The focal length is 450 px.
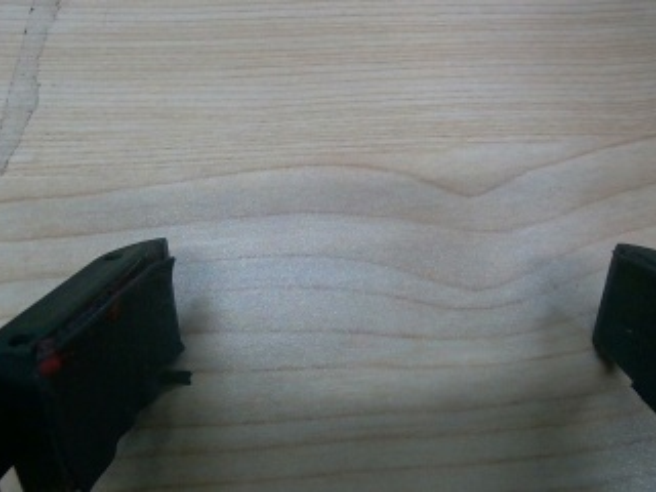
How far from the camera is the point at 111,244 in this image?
0.106 m

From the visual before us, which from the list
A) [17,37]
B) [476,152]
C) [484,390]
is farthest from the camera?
[17,37]

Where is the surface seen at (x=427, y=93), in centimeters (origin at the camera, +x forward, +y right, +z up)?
(12.3, 2.8, 4.2)

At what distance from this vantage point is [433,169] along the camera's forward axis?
0.368 feet

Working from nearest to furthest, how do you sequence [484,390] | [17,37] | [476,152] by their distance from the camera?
[484,390] < [476,152] < [17,37]

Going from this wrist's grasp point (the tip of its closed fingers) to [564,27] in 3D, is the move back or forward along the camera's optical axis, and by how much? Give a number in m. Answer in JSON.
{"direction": "forward", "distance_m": 0.020}

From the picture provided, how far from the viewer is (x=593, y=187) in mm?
109

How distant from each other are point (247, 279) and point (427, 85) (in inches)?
2.90

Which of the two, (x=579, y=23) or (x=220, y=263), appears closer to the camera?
(x=220, y=263)

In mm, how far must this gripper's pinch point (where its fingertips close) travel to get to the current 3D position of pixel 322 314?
23

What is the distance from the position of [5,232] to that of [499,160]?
12.2 cm

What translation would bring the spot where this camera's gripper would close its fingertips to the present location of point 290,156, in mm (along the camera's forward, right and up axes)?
(2, -23, 30)

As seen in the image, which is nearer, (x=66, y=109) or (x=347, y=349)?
(x=347, y=349)

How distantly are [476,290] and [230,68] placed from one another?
91 millimetres

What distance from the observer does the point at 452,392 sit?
0.089 m

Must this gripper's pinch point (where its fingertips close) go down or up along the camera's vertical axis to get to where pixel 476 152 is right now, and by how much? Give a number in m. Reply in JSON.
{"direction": "up", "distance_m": 0.032}

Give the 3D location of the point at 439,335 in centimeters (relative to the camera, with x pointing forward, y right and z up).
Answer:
(9.4, 2.4, -1.9)

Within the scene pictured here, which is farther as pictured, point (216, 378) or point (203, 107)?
point (203, 107)

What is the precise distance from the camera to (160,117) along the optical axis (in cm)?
12.2

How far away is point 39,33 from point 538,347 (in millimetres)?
163

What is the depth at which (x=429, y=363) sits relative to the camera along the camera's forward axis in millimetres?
92

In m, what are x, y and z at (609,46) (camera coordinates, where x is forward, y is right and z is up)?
(0.129, 0.084, 0.060)

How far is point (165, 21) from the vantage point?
13.8 cm

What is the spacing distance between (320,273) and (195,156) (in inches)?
1.81

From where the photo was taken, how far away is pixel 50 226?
0.356 ft

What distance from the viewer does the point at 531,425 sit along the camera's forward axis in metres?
0.086

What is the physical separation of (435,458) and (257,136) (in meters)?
0.087
